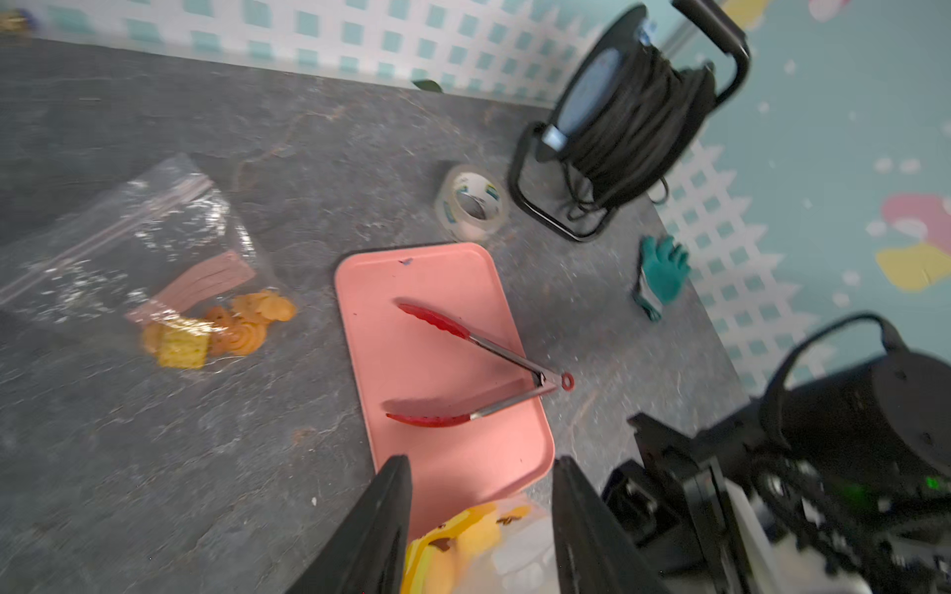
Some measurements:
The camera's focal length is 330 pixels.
the pink tray near (473, 463) ahead of fingertips along the approach axis (cm):
20
